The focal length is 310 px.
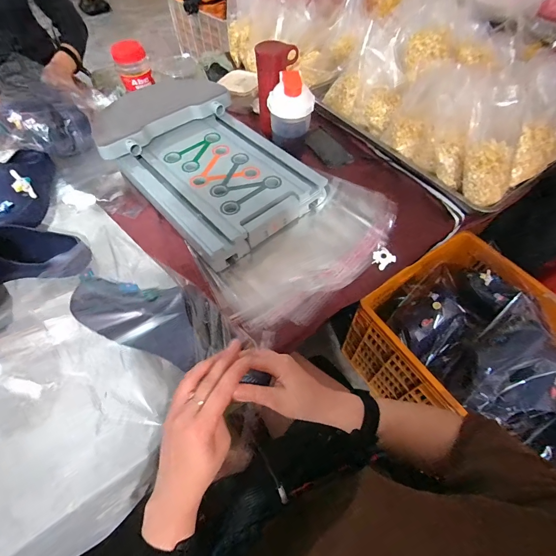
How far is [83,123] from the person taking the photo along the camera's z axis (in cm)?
74.7

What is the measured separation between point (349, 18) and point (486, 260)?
0.819 meters

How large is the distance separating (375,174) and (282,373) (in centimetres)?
61.1

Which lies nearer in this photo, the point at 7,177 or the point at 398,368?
the point at 7,177

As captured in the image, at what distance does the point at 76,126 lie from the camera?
0.741m

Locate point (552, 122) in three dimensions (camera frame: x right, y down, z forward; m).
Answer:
(0.551, -0.312, 0.628)

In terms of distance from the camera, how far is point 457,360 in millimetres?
907

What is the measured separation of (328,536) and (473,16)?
1129 mm

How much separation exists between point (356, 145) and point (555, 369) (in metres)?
0.731

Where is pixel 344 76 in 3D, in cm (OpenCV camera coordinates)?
(18.0, -54.7, 84.9)

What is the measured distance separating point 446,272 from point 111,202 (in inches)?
38.72

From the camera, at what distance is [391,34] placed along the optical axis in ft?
2.729

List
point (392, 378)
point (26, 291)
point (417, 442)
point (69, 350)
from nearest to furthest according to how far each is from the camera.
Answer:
point (417, 442), point (69, 350), point (26, 291), point (392, 378)

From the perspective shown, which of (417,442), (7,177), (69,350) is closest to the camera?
(417,442)

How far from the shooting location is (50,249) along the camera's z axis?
24.54 inches

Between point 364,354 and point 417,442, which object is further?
point 364,354

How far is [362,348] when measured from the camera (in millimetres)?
1073

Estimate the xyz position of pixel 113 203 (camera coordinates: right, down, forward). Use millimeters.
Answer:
(-403, -183, 766)

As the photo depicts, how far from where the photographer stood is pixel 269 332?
525mm

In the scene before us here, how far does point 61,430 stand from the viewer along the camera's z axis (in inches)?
18.71

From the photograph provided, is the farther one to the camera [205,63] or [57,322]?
[205,63]

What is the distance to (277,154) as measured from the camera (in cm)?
70.4

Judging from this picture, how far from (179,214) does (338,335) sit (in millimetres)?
898
